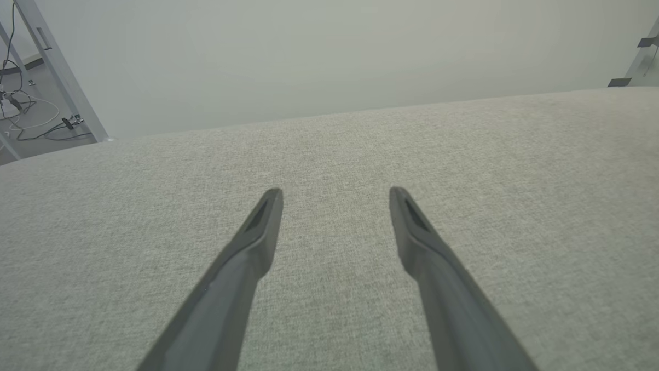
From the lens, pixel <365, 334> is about 121 millimeters away.
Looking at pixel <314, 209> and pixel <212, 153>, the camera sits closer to pixel <314, 209>.
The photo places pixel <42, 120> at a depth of 1187 millimeters.
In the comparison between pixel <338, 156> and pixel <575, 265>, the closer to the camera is pixel <575, 265>.
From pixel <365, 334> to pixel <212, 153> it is 202 millimeters.
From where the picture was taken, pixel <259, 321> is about 127 millimeters away.
